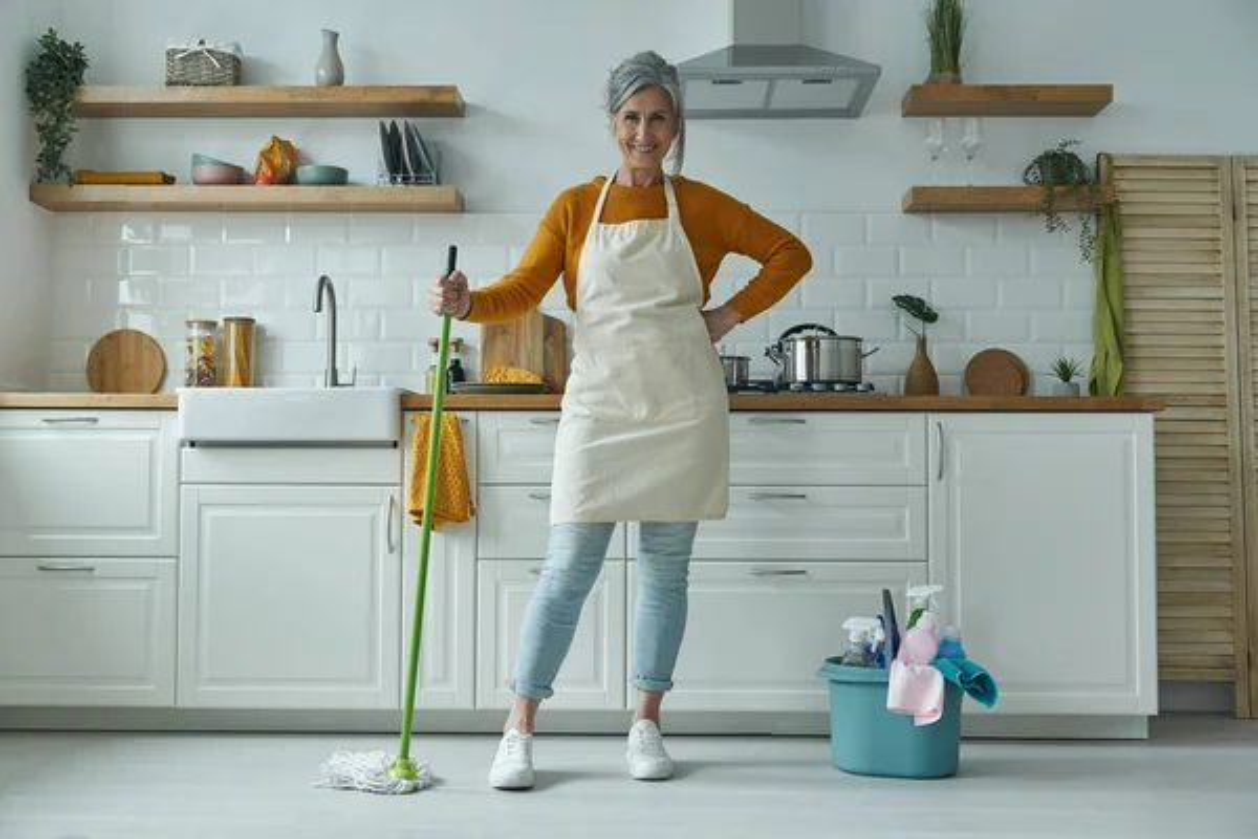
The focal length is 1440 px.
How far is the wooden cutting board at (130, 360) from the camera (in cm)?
434.8
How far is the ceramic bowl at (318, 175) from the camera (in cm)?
423.4
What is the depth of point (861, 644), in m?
3.311
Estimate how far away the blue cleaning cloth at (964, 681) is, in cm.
315.8
